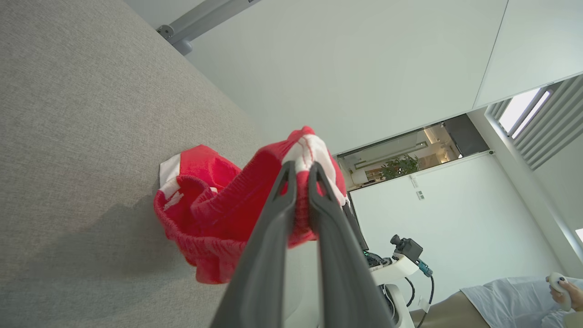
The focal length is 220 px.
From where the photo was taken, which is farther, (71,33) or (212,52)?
(212,52)

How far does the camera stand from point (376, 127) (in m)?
1.234

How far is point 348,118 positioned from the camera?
1135 millimetres

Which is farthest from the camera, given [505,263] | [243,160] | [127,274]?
[505,263]

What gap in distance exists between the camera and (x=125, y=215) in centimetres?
22.9

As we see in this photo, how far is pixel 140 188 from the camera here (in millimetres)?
253

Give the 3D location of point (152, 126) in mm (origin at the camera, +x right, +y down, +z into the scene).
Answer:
(-184, -40, 293)

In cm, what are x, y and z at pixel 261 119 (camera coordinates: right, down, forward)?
(-13.9, -17.8, 104.3)

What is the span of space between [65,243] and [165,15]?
2.154 ft

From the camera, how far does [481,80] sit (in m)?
1.020

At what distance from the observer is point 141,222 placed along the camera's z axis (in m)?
0.243

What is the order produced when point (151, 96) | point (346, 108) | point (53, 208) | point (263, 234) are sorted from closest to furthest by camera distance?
point (263, 234) → point (53, 208) → point (151, 96) → point (346, 108)

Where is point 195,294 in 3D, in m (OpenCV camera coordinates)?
(-0.126, 0.180, 0.287)

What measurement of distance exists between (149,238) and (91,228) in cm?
6.0

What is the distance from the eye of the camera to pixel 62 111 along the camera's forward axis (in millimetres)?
202

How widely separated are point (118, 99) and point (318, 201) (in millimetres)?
294

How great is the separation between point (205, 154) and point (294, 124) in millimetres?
812

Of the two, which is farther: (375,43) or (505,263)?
(505,263)

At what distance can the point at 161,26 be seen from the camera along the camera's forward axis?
63.1 centimetres

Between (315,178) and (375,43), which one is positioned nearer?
(315,178)

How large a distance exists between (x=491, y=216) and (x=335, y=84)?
285.7 centimetres

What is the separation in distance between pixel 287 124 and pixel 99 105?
896 mm

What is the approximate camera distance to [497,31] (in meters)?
0.795
